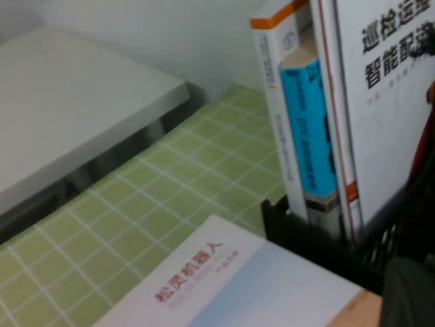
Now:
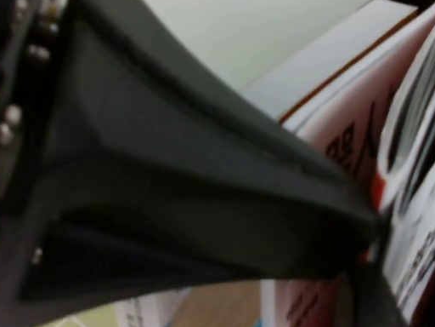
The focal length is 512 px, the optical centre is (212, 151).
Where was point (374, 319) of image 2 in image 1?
on the gripper
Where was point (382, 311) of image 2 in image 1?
on the gripper
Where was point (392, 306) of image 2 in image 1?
on the gripper
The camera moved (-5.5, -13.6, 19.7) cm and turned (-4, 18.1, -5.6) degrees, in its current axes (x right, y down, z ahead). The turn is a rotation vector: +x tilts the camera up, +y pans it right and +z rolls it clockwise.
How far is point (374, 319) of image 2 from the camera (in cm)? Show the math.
In image 1: it moves with the camera, so can't triangulate
Estimated depth ≈ 8.5 cm
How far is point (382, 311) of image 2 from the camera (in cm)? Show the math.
In image 1: it moves with the camera, so can't triangulate
Estimated depth ≈ 8.8 cm
